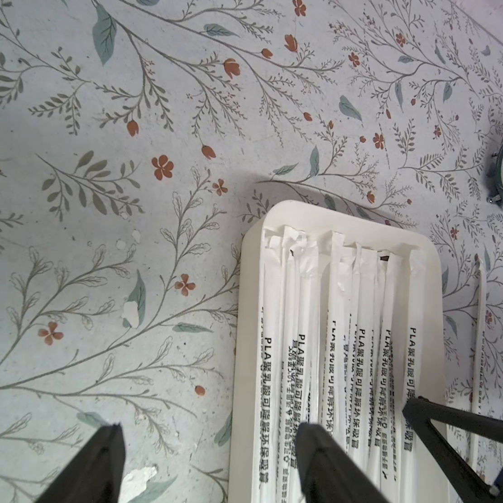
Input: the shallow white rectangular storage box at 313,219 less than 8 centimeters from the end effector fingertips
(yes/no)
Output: No.
